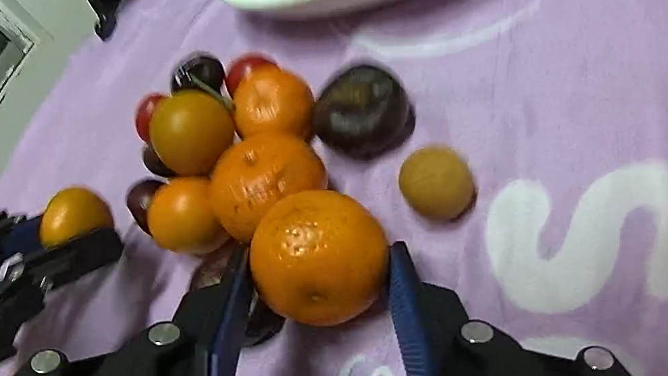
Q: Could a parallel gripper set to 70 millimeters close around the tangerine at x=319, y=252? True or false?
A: true
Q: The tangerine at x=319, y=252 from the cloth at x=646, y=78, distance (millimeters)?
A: 130
